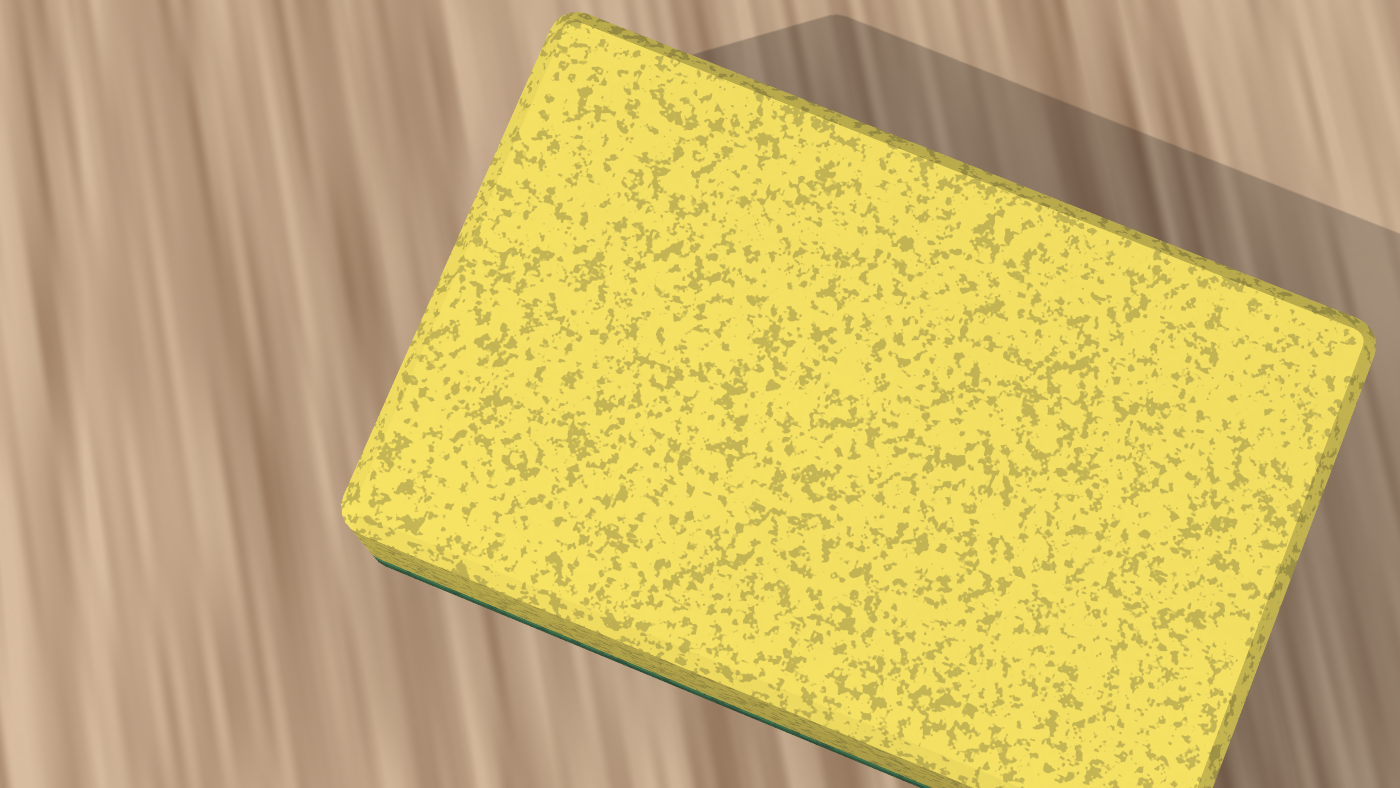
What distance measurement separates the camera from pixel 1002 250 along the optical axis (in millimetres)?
343

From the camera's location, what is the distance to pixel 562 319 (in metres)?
0.341

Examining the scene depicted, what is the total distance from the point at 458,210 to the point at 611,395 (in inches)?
2.00

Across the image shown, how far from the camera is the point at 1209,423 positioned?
33.9cm

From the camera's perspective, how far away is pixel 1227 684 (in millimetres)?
332

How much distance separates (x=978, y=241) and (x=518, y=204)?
0.057 m

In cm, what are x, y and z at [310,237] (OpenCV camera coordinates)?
(-5.3, -2.1, 37.7)

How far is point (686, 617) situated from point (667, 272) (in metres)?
0.043

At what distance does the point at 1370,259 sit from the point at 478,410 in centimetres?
12.5

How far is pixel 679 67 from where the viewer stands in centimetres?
34.7

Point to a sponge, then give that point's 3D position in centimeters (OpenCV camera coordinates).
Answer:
(855, 432), at (1.9, 0.5, 33.8)

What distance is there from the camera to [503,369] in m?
0.340

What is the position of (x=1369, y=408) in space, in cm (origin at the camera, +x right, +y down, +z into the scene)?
(8.9, 0.2, 37.2)

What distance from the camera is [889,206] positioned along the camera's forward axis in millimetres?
344

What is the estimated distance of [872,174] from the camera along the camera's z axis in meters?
0.345
